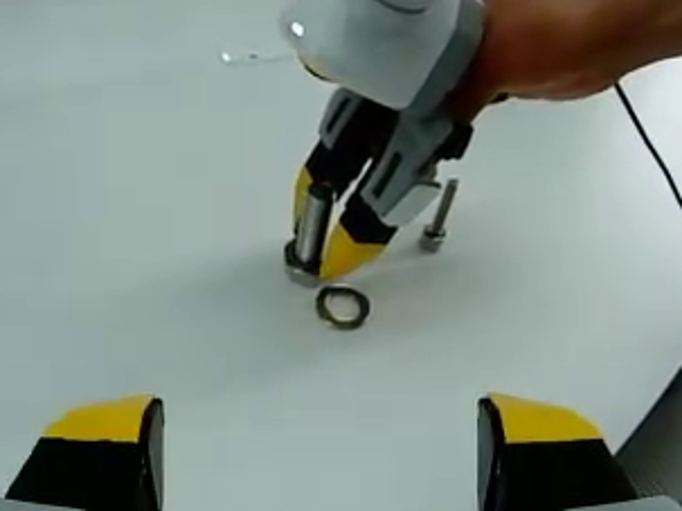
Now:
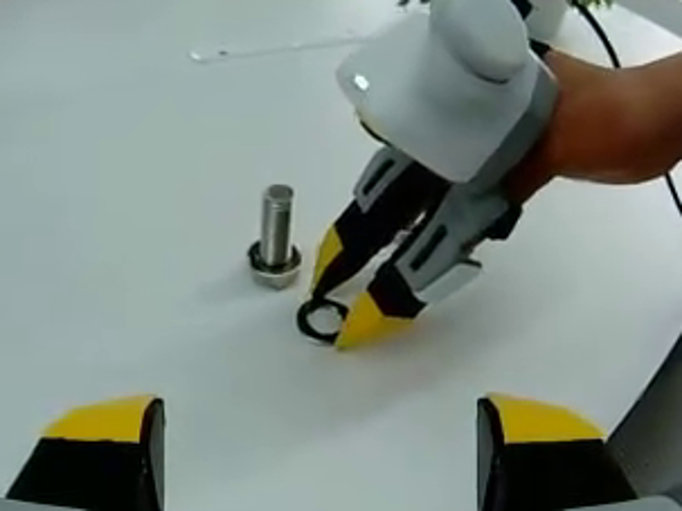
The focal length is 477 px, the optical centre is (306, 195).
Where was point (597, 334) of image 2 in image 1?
[609, 347]
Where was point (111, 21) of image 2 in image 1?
[138, 19]
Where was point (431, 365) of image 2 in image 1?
[449, 368]
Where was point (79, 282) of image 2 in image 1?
[103, 269]
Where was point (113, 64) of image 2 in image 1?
[140, 60]
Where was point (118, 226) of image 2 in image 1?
[143, 216]
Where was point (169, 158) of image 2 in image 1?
[196, 154]
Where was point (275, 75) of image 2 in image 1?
[301, 81]
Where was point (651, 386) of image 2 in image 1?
[659, 400]
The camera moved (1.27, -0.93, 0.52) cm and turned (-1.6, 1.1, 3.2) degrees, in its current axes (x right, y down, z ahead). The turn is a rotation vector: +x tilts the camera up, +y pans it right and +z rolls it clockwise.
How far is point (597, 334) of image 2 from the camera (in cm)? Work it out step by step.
Match in image 1: (609, 347)
Lens distortion: too large to triangulate
Estimated depth ≈ 29.5 cm
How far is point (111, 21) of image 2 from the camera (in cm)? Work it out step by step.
Match in image 1: (138, 19)
Lens distortion: too large to triangulate
Estimated depth ≈ 69.9 cm
